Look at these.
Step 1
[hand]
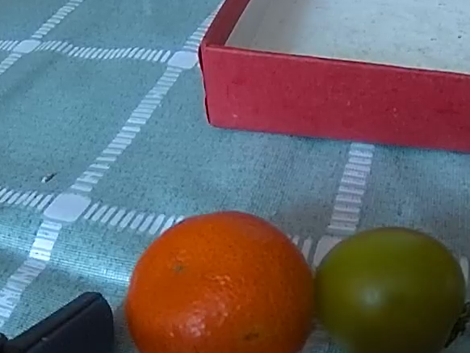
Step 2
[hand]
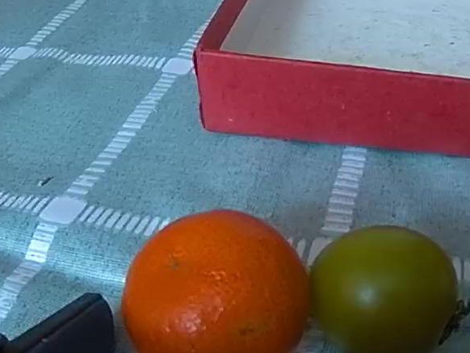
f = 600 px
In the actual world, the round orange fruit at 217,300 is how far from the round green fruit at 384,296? 3.6 centimetres
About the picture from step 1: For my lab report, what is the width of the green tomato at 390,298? 3.3 centimetres
